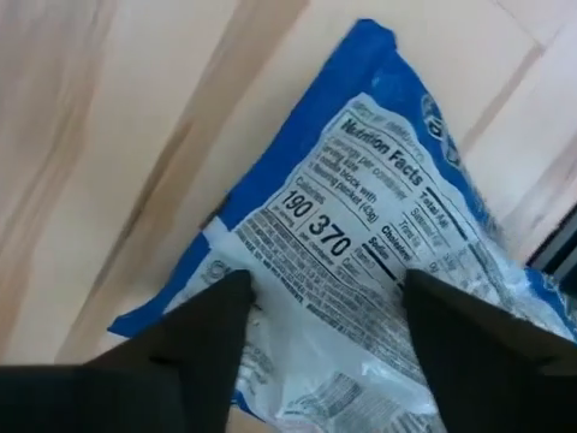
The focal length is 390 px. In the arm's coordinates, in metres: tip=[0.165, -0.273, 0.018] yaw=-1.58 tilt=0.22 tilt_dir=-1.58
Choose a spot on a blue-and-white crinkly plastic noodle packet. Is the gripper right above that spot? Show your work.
Blue-and-white crinkly plastic noodle packet: pixel (382, 229)
Where the gripper would land: (324, 287)
Error right in the picture ≈ 0.014 m
Error up in the picture ≈ 0.018 m
Picture right, in the arm's axes = (cos(yaw), sin(yaw)) = (cos(-1.58), sin(-1.58)) = (-0.009, -1.000)
Picture up, in the arm's axes = (-sin(yaw), cos(yaw)) = (1.000, -0.009)
Move = error right × picture right + error up × picture up = 0.014 × (-0.009, -1.000) + 0.018 × (1.000, -0.009) = (0.018, -0.014) m
New position = tip + move = (0.165, -0.273) + (0.018, -0.014) = (0.183, -0.287) m
Distance to move = √(0.018² + (-0.014)²) = 0.023 m
Lined up (within 0.02 m)? 0.023 ≥ 0.02, so no
